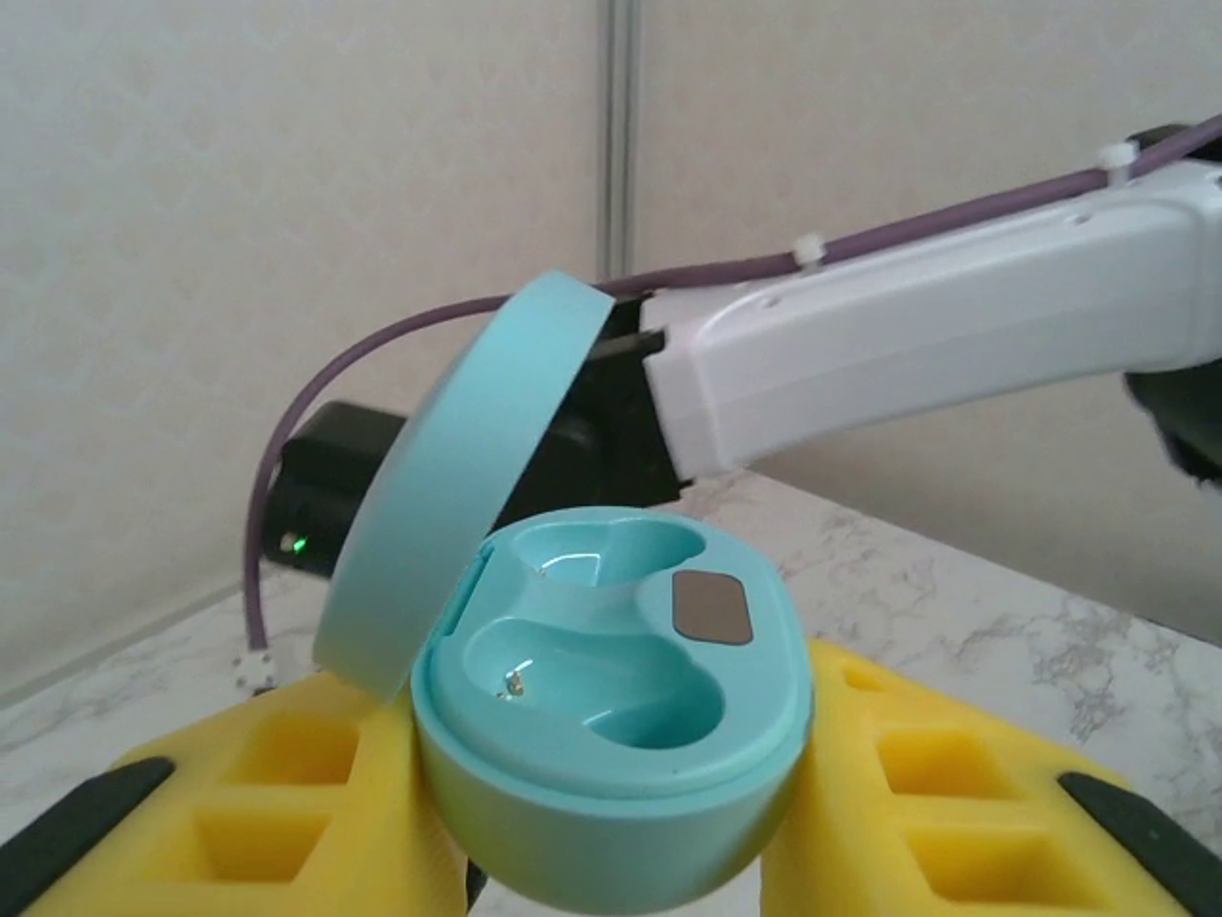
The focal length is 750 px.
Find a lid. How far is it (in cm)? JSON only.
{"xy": [451, 469], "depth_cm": 6.2}
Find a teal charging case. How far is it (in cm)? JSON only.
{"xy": [600, 660], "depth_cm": 7.5}
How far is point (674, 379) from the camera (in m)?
0.23
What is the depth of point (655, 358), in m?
0.23
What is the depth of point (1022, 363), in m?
0.23
